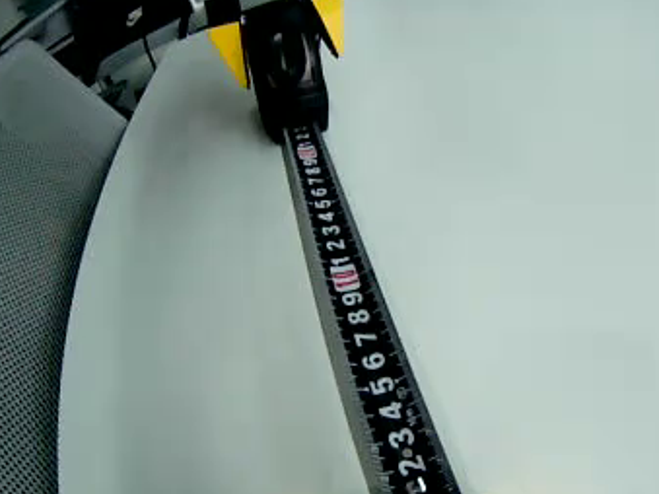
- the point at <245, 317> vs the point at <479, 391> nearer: The point at <479, 391>.
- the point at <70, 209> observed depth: 29.1 centimeters.
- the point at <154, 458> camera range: 14.7 centimeters.
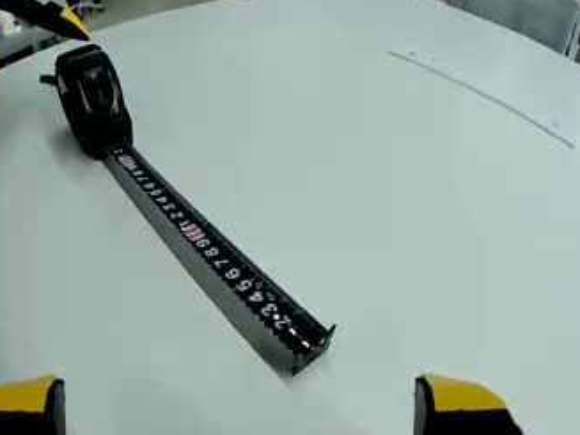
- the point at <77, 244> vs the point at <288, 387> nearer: The point at <288, 387>.
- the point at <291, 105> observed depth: 36.3 centimeters.
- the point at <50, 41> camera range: 88.2 centimeters.
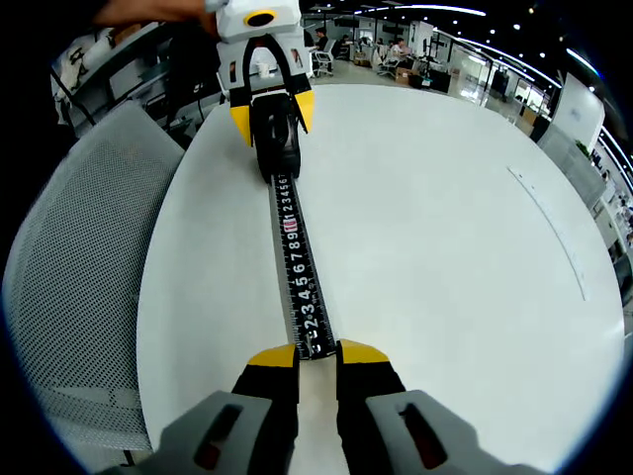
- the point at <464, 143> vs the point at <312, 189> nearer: The point at <312, 189>.
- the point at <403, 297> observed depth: 14.5 centimeters.
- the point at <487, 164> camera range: 25.7 centimeters.
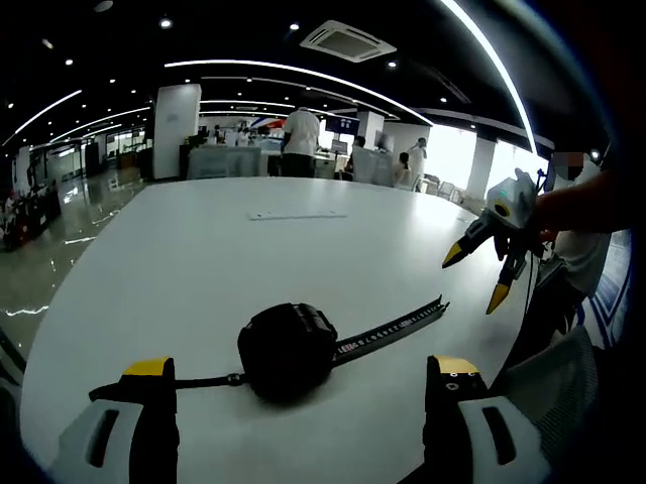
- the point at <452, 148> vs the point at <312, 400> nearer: The point at <312, 400>.
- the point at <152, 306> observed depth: 23.1 centimeters.
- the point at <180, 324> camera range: 22.0 centimeters.
